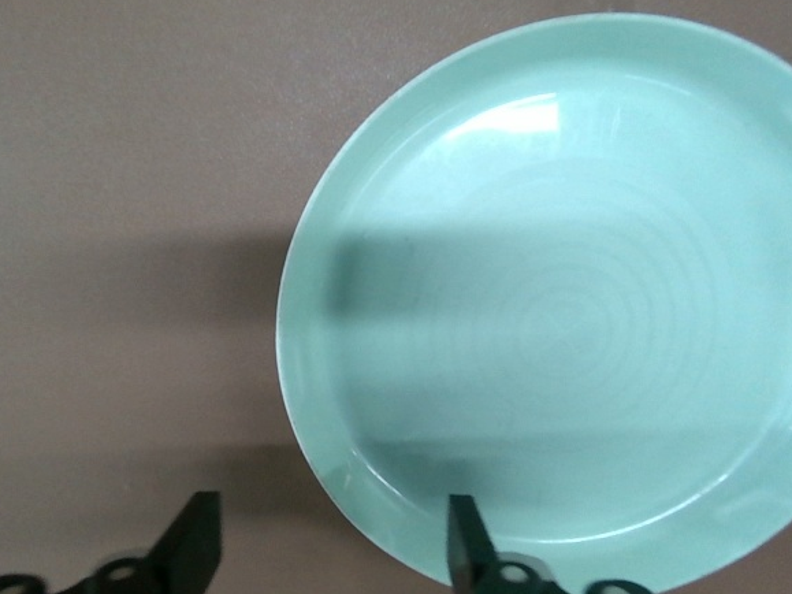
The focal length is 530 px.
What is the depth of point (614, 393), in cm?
17.9
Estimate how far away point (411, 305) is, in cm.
17.5
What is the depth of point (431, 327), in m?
0.18
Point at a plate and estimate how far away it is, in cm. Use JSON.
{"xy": [540, 303], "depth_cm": 17.3}
